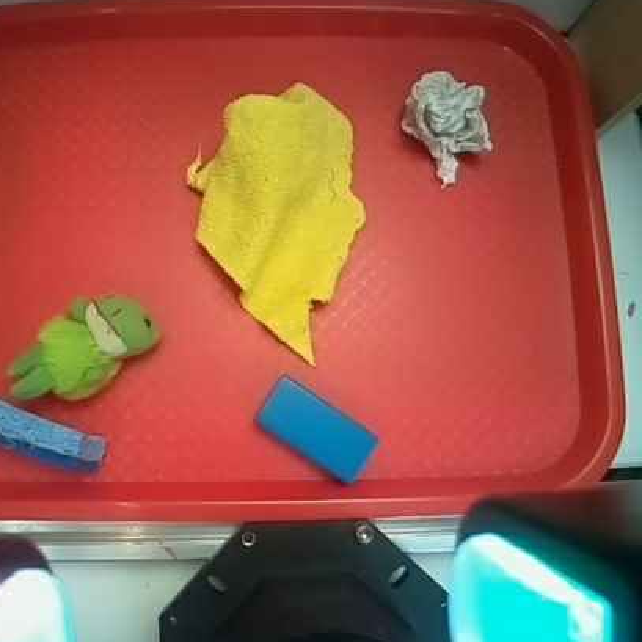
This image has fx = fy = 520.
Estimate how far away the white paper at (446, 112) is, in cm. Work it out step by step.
Actual size ≈ 5.4 cm
Edges: (421, 77), (475, 152)
Apparent size = √((475 − 421)² + (152 − 77)²) = 92 px
Depth = focal length × actual size / apparent size = 520 × 5.4 / 92 = 30.5 cm
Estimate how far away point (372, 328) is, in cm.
29.5
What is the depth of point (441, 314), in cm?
29.7
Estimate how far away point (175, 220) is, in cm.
29.8
